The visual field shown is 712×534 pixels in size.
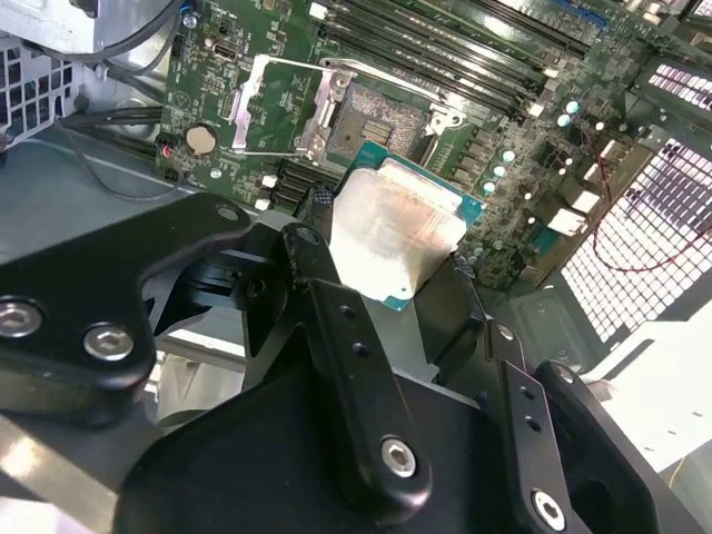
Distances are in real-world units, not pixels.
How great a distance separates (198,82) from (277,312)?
248mm

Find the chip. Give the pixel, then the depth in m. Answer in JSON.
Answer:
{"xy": [395, 228], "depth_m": 0.143}

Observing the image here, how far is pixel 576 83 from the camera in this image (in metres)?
0.286

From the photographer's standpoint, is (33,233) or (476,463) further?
(33,233)

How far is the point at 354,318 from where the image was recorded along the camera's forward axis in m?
0.085

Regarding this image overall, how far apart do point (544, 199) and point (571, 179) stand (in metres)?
0.023

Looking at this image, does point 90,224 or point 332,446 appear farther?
point 90,224

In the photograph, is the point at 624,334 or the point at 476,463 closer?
the point at 476,463

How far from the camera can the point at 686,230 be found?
9.38 inches

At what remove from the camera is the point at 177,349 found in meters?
0.225

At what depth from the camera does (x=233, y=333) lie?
0.758ft

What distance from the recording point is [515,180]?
327 millimetres

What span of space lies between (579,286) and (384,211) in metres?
0.223

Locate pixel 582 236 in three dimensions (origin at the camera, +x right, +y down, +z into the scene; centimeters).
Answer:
(16.5, -2.1, 31.7)

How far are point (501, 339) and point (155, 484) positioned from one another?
8.7cm

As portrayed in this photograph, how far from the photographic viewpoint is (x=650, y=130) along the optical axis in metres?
0.276

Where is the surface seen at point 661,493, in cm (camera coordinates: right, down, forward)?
(6.2, 4.6, 8.8)

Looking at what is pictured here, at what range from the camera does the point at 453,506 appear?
0.065 m
